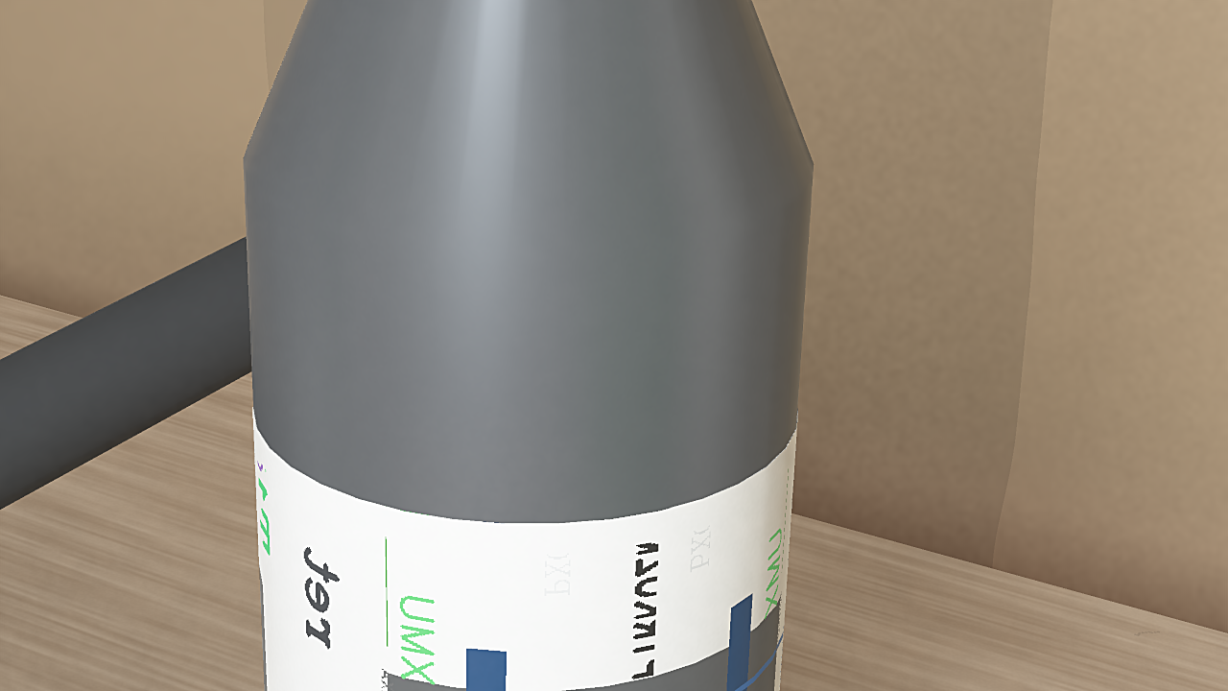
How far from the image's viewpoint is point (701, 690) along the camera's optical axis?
0.930 ft

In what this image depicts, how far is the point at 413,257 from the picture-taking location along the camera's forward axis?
0.253 m

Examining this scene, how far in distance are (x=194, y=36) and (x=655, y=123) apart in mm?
526

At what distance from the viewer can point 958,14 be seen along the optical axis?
603 millimetres

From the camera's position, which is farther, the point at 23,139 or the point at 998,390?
the point at 23,139

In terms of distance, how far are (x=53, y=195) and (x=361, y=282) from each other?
0.586 metres

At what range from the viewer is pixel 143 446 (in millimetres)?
628

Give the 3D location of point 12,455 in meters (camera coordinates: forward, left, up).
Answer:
(0.339, 0.096, -0.018)

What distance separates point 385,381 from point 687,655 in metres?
0.056

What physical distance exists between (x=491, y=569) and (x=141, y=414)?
11.2cm

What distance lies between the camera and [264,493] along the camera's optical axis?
0.288 metres

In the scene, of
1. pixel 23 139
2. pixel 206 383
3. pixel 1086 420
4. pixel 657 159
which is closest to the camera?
pixel 657 159

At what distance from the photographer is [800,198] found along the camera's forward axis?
0.893ft

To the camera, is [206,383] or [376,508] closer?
[376,508]

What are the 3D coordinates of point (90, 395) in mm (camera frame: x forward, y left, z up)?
(348, 86, -8)

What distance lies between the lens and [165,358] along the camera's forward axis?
0.357m

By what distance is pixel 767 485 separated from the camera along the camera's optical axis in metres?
0.282

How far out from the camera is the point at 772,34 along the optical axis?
63.5 centimetres

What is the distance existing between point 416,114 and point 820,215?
404 mm

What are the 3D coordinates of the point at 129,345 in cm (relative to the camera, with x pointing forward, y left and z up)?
(35.4, 8.1, 0.0)

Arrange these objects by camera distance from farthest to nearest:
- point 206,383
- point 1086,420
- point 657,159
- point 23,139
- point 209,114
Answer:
1. point 23,139
2. point 209,114
3. point 1086,420
4. point 206,383
5. point 657,159

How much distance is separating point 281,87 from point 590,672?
8.5 cm

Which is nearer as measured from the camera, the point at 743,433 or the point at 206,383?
the point at 743,433
